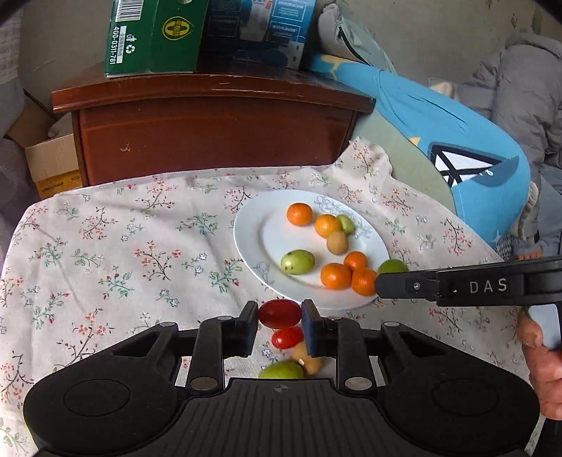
the red tomato at [280, 313] range from camera:
141 mm
additional distance the white plate at [267, 225] beyond the green fruit at [281, 370]:
153 mm
farther from lens, the dark wooden cabinet at [211, 133] or the surface at [66, 253]:
the dark wooden cabinet at [211, 133]
measured depth of the green box at [154, 38]:
215 mm
the surface at [257, 248] or the surface at [414, 251] in front:
the surface at [257, 248]
the blue cushion at [458, 140] distance from viewpoint:
293 mm
nearest to cam (the surface at [126, 156]|the surface at [302, 16]):
the surface at [126, 156]
